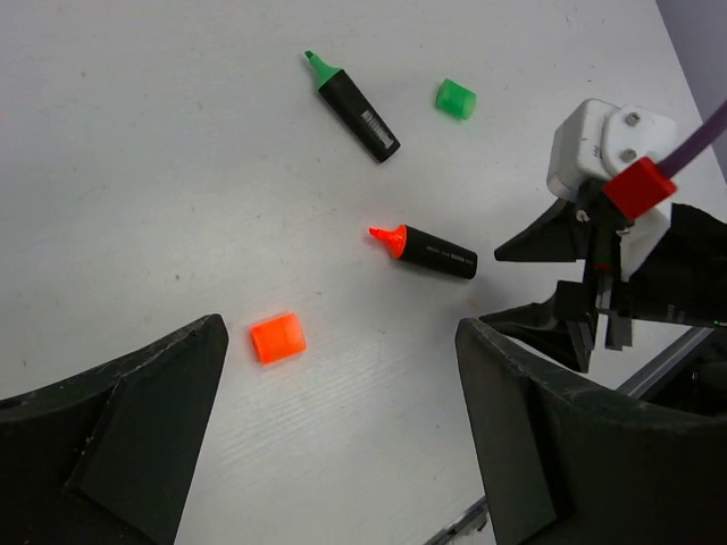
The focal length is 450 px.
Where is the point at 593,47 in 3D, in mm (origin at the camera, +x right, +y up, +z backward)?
(269, 259, -496)

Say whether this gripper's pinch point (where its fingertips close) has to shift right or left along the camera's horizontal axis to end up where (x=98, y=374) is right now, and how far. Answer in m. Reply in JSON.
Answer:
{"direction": "left", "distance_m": 0.049}

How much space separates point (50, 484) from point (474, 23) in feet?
1.564

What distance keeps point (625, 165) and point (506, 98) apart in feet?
0.908

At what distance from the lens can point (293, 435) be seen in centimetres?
29.8

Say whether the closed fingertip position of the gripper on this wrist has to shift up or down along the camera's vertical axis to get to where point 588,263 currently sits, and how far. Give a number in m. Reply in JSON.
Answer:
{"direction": "up", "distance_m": 0.023}

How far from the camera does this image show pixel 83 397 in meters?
0.080

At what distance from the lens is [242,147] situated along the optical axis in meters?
0.311

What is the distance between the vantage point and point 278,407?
0.297m

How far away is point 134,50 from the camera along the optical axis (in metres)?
0.289

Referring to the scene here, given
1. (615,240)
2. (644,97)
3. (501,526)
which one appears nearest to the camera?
(501,526)

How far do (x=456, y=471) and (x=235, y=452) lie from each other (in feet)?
0.566

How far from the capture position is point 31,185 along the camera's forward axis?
255 millimetres

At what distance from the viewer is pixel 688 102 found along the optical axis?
1.855 ft

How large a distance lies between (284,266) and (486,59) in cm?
28.8

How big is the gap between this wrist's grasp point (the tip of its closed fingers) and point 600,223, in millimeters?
135

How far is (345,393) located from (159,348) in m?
0.220

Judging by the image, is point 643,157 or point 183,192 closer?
point 643,157

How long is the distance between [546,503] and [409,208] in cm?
29.9

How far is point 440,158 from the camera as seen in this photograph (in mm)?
382

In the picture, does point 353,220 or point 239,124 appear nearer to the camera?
point 239,124

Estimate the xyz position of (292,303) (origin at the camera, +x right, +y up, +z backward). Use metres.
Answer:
(-0.043, -0.019, -0.310)

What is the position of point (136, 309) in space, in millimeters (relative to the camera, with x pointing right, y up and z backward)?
(-132, -20, -269)

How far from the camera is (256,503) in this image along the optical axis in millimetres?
282

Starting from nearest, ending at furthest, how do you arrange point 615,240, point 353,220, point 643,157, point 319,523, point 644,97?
point 643,157 < point 615,240 < point 319,523 < point 353,220 < point 644,97

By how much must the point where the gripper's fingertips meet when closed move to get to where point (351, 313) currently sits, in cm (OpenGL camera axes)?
(0.3, -1.1, -17.8)

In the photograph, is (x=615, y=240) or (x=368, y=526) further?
(x=368, y=526)
